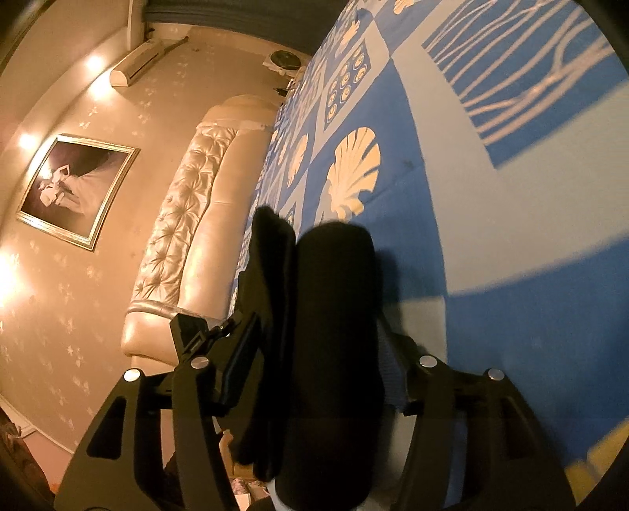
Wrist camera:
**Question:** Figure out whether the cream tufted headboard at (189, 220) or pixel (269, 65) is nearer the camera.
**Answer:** cream tufted headboard at (189, 220)

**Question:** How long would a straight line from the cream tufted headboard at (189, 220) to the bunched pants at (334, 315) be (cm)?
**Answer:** 131.6

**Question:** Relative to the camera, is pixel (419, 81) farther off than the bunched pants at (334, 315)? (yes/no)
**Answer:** Yes.

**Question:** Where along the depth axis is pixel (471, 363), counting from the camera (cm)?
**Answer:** 7.1

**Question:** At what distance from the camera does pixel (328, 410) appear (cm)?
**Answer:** 8.2

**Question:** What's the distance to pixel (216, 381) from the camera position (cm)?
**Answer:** 6.7

